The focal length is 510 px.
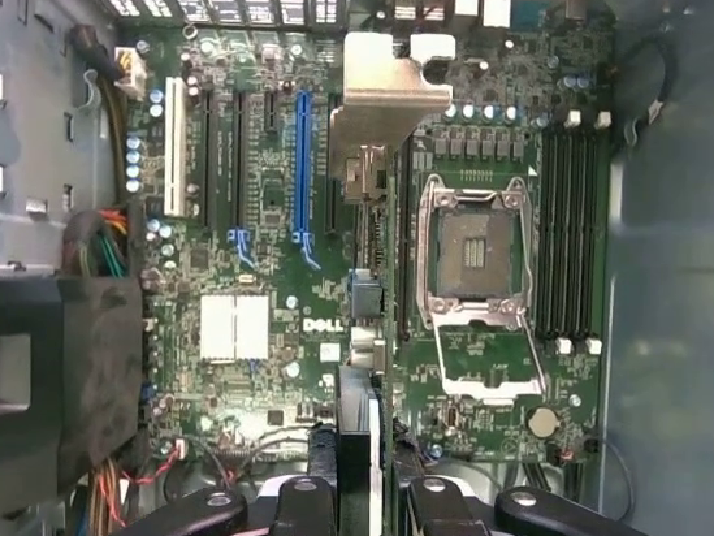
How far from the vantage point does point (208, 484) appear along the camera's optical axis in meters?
0.331

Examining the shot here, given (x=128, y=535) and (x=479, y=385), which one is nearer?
(x=128, y=535)

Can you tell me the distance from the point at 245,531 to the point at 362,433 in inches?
1.84

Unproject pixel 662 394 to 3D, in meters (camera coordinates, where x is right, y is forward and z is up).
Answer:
(0.172, 0.290, -0.072)

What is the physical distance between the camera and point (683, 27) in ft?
0.950

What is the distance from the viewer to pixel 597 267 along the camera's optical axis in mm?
352

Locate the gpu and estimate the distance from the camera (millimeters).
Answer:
(358, 422), 136 millimeters

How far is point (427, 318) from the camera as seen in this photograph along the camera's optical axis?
0.342 meters

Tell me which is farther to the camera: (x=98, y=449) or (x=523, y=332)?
(x=523, y=332)

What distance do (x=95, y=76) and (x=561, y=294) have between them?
320mm

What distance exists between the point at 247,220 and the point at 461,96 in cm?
16.3

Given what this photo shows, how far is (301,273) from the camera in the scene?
338mm

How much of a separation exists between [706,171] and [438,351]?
6.62 inches

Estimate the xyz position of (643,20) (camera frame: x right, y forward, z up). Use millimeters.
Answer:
(165, 306, 143)

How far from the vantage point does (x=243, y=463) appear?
1.087ft

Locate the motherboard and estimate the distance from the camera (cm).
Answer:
(249, 325), 33.0 cm

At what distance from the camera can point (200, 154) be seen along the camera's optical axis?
0.334 m

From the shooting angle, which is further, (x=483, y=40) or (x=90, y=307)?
(x=483, y=40)

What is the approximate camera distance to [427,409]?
0.344 m
